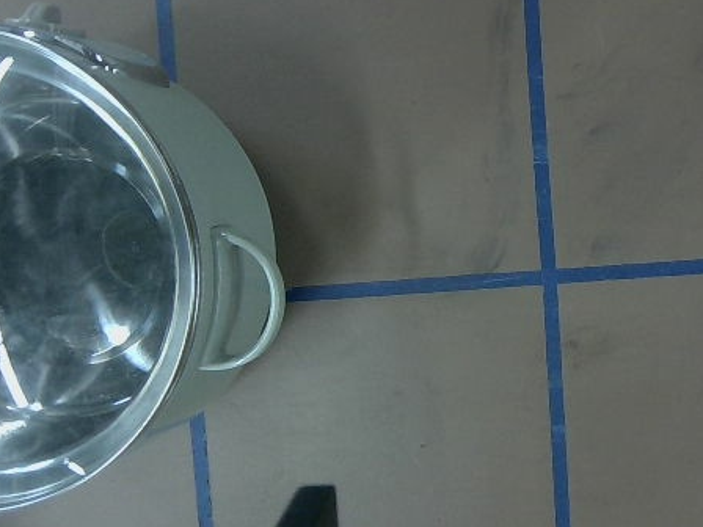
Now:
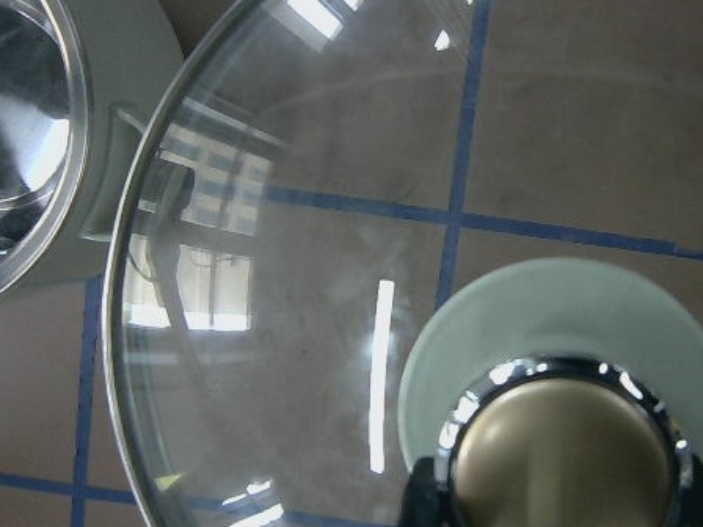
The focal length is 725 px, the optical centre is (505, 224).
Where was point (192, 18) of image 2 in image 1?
[253, 133]
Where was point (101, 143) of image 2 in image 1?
[208, 269]
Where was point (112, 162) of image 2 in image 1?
[219, 286]
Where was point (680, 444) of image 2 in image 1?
moved
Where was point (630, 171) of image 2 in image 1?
out of view
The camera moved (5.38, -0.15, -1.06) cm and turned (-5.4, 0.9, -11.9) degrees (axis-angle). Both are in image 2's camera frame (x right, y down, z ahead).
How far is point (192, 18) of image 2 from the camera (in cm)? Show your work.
Same point in image 1: (253, 133)
Lens distortion: small
With the camera's turn undone = (253, 133) rotated by (5.4, -0.9, 11.9) degrees = (267, 9)
Disparity in x = 267 − 192 = 75 px
Pixels from centre = 267 − 505 = -238 px
Depth = (focal length × move right − pixels from centre × move ahead) ÷ disparity = (725 × 5.38 − (-238) × (-1.06)) ÷ 75 = (3900.5 − 252.28) ÷ 75 = 3648.22 ÷ 75 = 48.6 cm
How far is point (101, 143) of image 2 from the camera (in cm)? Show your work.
Same point in image 1: (208, 269)
Lens distortion: small
With the camera's turn undone = (208, 269) rotated by (5.4, -0.9, 11.9) degrees = (198, 137)
Disparity in x = 198 − 101 = 97 px
Pixels from centre = 198 − 505 = -307 px
Depth = (focal length × move right − pixels from centre × move ahead) ÷ disparity = (725 × 5.38 − (-307) × (-1.06)) ÷ 97 = (3900.5 − 325.42) ÷ 97 = 3575.08 ÷ 97 = 36.9 cm
